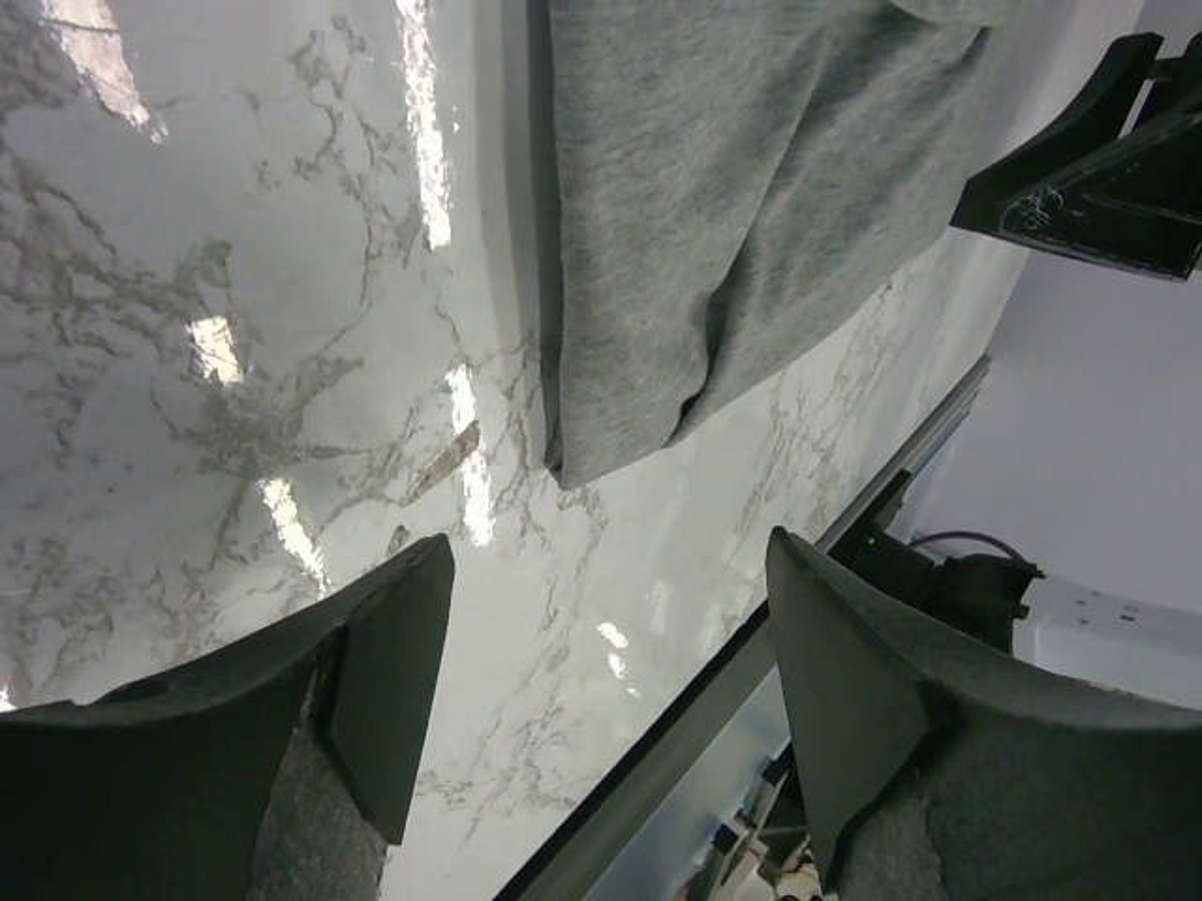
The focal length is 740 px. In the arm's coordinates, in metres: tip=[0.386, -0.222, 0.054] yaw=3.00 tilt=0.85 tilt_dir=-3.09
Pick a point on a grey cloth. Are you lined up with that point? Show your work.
Grey cloth: at (761, 154)
Spot straight below the gripper: (450, 441)
Gap right in the picture ≈ 0.087 m
Gap up in the picture ≈ 0.049 m
Picture right, in the arm's axes = (cos(yaw), sin(yaw)) = (cos(3.00), sin(3.00)) = (-0.990, 0.141)
Picture up, in the arm's axes = (-sin(yaw), cos(yaw)) = (-0.141, -0.990)
Move = gap right * picture right + gap up * picture up = 0.087 * (-0.990, 0.141) + 0.049 * (-0.141, -0.990) = (-0.093, -0.036) m
Target = tip + move = (0.386, -0.222) + (-0.093, -0.036) = (0.293, -0.258) m
Length of the move = sqrt((-0.093)^2 + (-0.036)^2) = 0.100 m
Lined up (within 0.02 m)? 0.100 >= 0.02, so no
